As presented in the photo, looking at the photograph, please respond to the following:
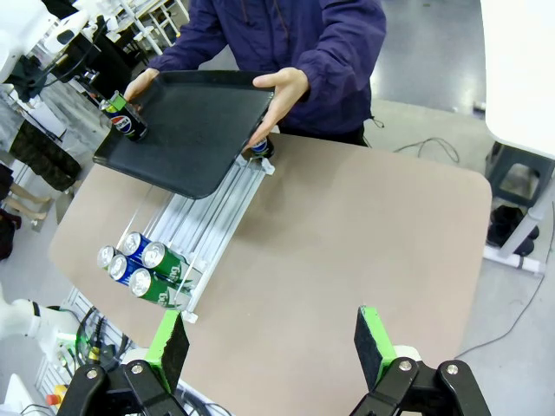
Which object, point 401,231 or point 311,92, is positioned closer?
point 311,92

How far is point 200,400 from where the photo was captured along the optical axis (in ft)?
2.140

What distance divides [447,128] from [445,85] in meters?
0.402

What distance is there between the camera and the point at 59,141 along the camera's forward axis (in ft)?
10.231

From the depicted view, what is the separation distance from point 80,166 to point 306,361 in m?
2.973

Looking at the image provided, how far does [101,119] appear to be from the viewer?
2123 mm

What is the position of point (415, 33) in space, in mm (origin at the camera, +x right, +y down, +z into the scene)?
(1117, -1478, 2098)

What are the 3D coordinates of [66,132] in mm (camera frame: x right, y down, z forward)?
(-2537, -1001, 3109)

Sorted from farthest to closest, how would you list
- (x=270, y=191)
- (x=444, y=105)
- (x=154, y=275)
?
(x=444, y=105) > (x=270, y=191) > (x=154, y=275)

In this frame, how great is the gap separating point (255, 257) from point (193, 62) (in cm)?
53.2

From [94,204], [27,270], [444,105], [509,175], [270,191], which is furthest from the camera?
[27,270]

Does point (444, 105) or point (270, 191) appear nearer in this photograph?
point (270, 191)

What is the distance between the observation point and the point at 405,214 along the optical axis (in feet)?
1.842

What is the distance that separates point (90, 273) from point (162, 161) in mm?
445

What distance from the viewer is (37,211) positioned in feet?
9.029

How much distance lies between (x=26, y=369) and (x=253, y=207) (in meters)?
2.521

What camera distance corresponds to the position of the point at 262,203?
0.678 m

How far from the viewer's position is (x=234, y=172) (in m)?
0.741

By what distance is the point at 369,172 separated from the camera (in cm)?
62.6

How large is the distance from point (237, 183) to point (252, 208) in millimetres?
83

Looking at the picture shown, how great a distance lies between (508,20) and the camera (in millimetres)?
727

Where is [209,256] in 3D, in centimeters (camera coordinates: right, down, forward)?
(-14.4, 8.7, 65.3)
